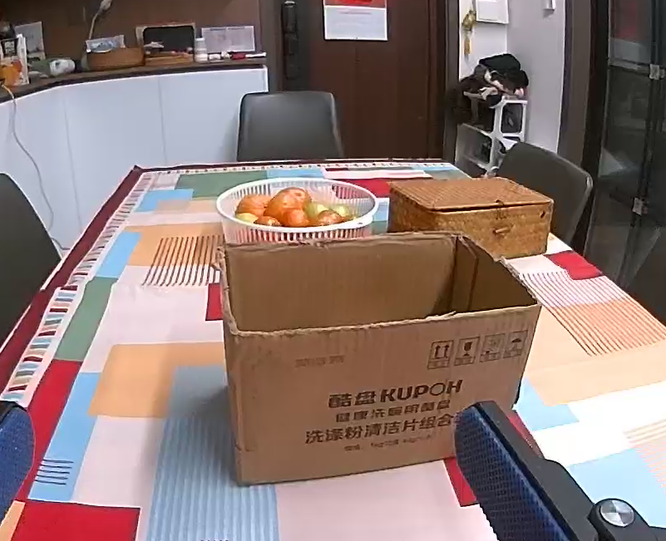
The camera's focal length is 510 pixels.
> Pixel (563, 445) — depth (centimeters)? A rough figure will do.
Maybe 43 cm.
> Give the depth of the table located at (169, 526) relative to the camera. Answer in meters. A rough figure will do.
I'd estimate 0.34 m.
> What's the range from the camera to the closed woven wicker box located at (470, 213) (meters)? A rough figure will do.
That's 0.74 m.
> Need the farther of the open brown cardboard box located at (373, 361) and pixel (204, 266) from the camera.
Pixel (204, 266) is deeper.
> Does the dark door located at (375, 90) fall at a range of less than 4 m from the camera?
yes
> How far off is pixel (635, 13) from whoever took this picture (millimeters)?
Close to 1509 mm.
